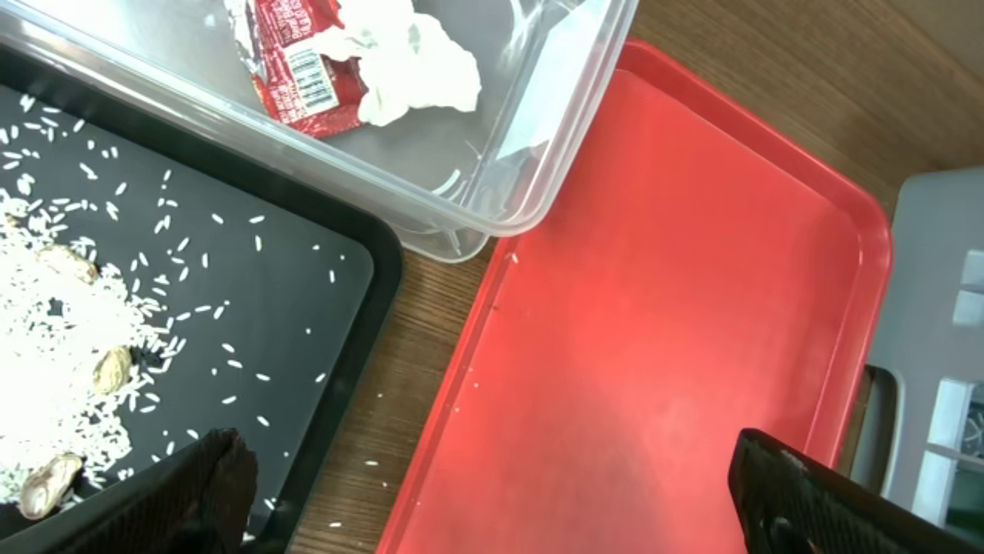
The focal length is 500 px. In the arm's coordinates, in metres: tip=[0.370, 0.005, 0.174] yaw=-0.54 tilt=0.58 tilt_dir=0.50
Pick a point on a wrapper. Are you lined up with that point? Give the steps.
Wrapper: pixel (292, 62)
Where the gripper would land: (383, 352)
Offset right in the picture ~ -0.048 m
Offset up in the picture ~ 0.142 m
Picture right, in the arm's axes = (cos(yaw), sin(yaw)) = (cos(-0.54), sin(-0.54)) = (0.858, -0.514)
Picture up, in the arm's axes = (-sin(yaw), cos(yaw)) = (0.514, 0.858)
Move = offset right * picture right + offset up * picture up = -0.048 * (0.858, -0.514) + 0.142 * (0.514, 0.858) = (0.032, 0.147) m
Goal = tip + move = (0.370, 0.005) + (0.032, 0.147) = (0.402, 0.152) m
Length of the move = sqrt(0.032**2 + 0.147**2) = 0.150 m
Lined up (within 0.02 m)? 0.150 >= 0.02, so no
